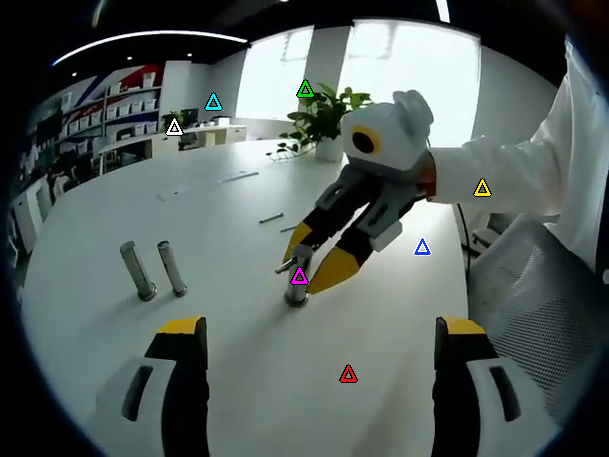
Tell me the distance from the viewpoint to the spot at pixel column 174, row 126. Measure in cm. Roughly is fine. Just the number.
218
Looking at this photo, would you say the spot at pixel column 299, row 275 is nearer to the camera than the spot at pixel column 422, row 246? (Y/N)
Y
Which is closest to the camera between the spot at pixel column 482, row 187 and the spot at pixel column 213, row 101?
spot at pixel column 482, row 187
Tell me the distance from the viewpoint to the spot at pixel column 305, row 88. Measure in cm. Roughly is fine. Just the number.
242
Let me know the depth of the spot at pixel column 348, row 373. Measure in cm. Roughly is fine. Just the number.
14
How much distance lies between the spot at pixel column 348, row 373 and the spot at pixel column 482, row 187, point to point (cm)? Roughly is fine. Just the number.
24
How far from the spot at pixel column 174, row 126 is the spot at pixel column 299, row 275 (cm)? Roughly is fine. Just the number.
338
